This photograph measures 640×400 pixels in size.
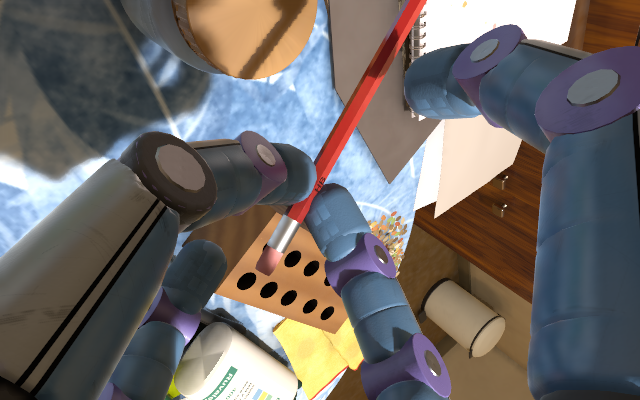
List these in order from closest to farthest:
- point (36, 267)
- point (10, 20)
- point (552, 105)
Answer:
point (36, 267), point (552, 105), point (10, 20)

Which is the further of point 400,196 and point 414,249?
point 414,249

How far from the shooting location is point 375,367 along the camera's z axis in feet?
0.477

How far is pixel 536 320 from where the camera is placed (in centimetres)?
6.4

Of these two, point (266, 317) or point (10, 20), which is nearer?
point (10, 20)

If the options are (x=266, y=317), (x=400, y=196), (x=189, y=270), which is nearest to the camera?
(x=189, y=270)

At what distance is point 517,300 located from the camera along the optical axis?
87.31 inches

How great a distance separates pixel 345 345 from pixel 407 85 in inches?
20.65

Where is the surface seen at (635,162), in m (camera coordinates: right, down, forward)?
(0.047, -0.006, 0.067)

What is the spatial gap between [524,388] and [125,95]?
2848 millimetres

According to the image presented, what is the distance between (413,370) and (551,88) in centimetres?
9.0

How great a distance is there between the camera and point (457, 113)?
13.3 cm

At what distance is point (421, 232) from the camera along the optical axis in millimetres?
2097

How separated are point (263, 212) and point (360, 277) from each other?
0.197 m

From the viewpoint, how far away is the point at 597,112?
7.7 cm

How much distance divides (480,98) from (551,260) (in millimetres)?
60

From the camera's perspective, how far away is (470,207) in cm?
117.4

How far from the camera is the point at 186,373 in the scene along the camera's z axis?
406 mm

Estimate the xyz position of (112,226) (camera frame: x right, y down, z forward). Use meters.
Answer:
(-0.035, 0.004, 0.074)

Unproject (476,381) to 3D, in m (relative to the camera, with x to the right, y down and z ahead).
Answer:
(0.933, 1.082, 2.645)

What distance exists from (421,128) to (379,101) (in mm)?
82

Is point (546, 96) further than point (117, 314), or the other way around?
point (546, 96)

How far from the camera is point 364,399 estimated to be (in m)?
2.594
